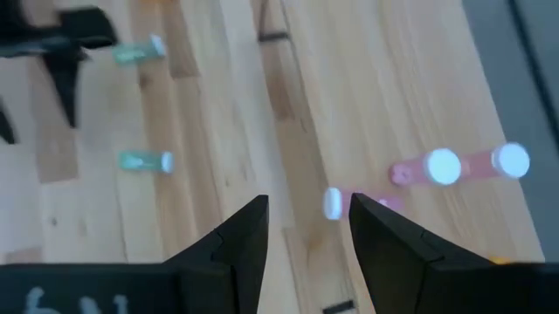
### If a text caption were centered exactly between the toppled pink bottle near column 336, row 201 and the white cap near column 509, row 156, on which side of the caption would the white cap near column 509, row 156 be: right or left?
right

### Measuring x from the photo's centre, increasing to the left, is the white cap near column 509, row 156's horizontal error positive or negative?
negative

